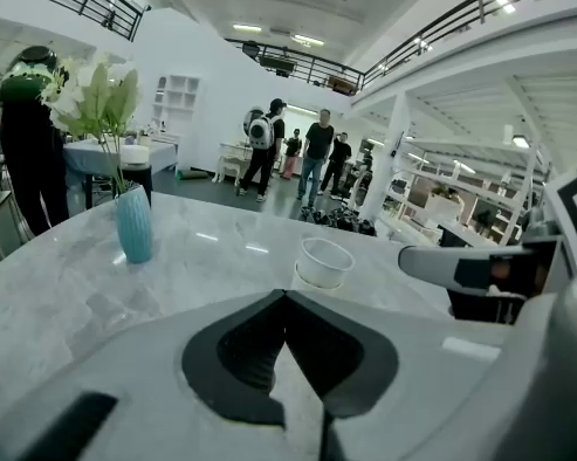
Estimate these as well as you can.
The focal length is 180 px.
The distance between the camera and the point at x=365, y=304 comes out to 31 centimetres.
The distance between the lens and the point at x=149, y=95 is 225 centimetres.
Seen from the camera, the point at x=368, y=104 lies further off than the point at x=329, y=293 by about 302 centimetres.
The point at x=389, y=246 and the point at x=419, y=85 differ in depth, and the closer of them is the point at x=389, y=246.
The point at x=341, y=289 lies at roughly 34 centimetres from the camera.
